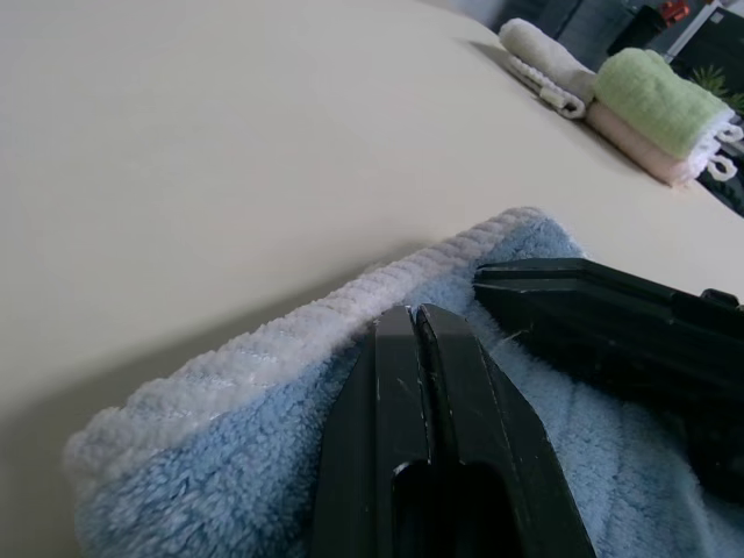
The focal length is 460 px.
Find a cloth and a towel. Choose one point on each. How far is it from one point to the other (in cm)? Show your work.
Cloth: at (663, 105), depth ≈ 42.9 cm
Towel: at (200, 470), depth ≈ 6.2 cm
Offset in the image plane ≈ 35.5 cm
Depth offset = 42.9 − 6.2 = 36.7 cm
Straight-line distance = √(offset in the image plane² + depth offset²) = √(35.5² + 36.7²) = 51.1 cm
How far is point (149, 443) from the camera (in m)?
0.06
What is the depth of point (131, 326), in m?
0.10
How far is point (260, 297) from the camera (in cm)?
11.6
